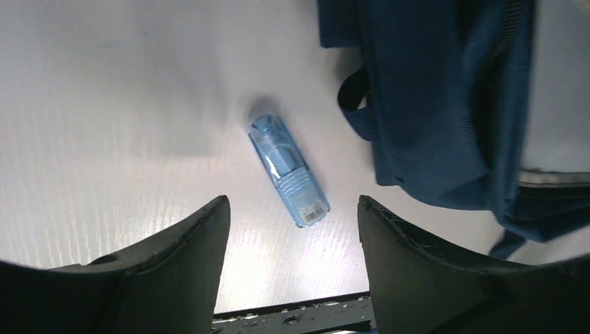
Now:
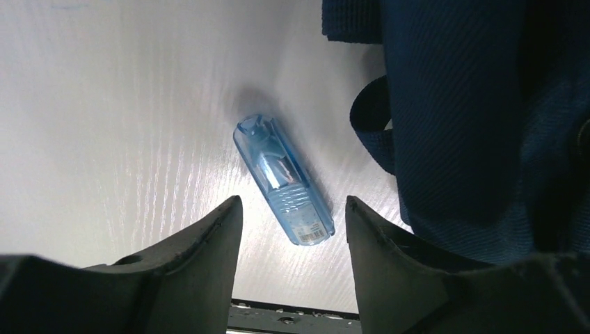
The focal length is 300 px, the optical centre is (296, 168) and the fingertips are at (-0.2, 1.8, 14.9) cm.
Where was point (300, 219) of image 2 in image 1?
[304, 200]
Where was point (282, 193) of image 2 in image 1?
[289, 178]
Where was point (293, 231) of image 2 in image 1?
[299, 213]
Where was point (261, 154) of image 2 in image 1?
[273, 146]
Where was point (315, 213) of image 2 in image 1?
[315, 192]
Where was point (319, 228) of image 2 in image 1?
[319, 205]
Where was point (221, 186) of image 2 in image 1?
[236, 180]
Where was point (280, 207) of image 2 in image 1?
[288, 191]
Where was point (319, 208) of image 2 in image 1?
[317, 186]
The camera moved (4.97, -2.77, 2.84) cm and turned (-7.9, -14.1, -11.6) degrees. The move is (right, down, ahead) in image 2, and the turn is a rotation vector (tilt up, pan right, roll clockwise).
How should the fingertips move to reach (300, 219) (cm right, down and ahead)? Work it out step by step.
In image 1: (304, 200)
Lens distortion: small
Corrected for the turn = (304, 200) rotated by (7.9, 14.1, 11.6) degrees = (377, 168)
Disparity in x = 377 - 300 = 77 px
Pixels from centre = 377 - 296 = 81 px
Depth = (focal length * move right - pixels from centre * move ahead) / disparity = (300 * 4.97 - 81 * 2.84) / 77 = (1491 - 230.04) / 77 = 1260.96 / 77 = 16.4 cm
Right of the camera = (x - centre x) * depth / focal length = (300 - 296) * 16.4 / 300 = 0.2 cm
Down from the camera = (y - centre y) * depth / focal length = (219 - 168) * 16.4 / 300 = 2.8 cm
From the fingertips = (right, down, depth) - fingertips = (0.2, 2.8, 16.4) - (-0.2, 1.8, 14.9) = (0.4, 1.0, 1.5) cm
Between the fingers? maybe
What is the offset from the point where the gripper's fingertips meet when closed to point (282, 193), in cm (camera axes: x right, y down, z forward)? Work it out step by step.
In image 1: (289, 178)
Lens distortion: small
Corrected for the turn = (289, 178) rotated by (7.9, 14.1, 11.6) degrees = (366, 142)
Disparity in x = 366 - 282 = 84 px
Pixels from centre = 366 - 296 = 70 px
Depth = (focal length * move right - pixels from centre * move ahead) / disparity = (300 * 4.97 - 70 * 2.84) / 84 = (1491 - 198.8) / 84 = 1292.2 / 84 = 15.4 cm
Right of the camera = (x - centre x) * depth / focal length = (282 - 296) * 15.4 / 300 = -0.7 cm
Down from the camera = (y - centre y) * depth / focal length = (193 - 168) * 15.4 / 300 = 1.3 cm
From the fingertips = (right, down, depth) - fingertips = (-0.7, 1.3, 15.4) - (-0.2, 1.8, 14.9) = (-0.5, -0.5, 0.5) cm
Between the fingers? maybe
